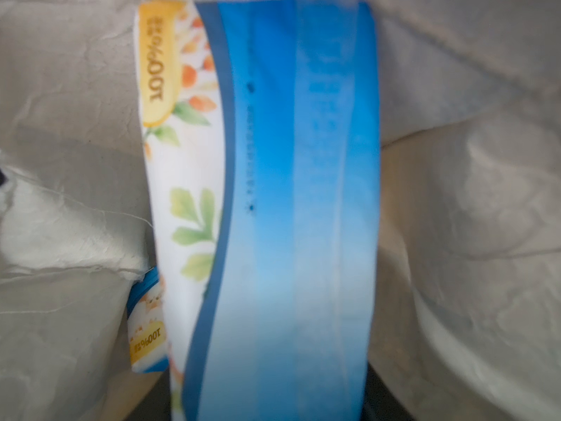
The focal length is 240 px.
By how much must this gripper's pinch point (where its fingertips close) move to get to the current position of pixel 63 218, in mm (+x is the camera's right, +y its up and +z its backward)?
(-101, 43, -12)

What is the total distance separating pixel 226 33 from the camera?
53 millimetres

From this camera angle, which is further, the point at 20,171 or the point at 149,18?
the point at 20,171

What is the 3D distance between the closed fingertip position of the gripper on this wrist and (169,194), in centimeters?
7.0

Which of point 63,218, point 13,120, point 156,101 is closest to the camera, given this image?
point 156,101

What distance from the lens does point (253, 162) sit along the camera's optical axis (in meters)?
0.054

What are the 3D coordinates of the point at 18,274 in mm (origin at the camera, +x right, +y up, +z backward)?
(-134, -31, -114)

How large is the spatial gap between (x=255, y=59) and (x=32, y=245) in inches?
5.33

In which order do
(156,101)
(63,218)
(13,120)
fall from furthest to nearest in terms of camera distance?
(63,218), (13,120), (156,101)

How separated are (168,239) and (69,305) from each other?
0.467ft

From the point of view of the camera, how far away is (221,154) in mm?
54

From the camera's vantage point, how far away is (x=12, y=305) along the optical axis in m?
0.113

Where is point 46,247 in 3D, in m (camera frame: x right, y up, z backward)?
(-0.119, -0.018, -0.113)

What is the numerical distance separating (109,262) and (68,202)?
0.061m

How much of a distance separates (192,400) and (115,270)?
151mm

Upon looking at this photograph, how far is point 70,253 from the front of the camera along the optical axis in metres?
0.125

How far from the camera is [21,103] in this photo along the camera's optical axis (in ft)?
0.255

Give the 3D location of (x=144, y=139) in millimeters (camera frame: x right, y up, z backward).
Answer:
(-32, 16, -53)

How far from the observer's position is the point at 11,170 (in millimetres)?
81

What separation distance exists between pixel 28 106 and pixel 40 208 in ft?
0.136

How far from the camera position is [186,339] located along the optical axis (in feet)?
0.179

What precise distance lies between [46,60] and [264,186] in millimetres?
92

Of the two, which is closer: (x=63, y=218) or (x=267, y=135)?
(x=267, y=135)

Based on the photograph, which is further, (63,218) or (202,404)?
(63,218)

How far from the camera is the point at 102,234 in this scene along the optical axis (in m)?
0.136

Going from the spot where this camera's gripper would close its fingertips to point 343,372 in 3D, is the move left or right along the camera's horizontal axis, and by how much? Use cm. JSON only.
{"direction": "right", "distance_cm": 2.0}
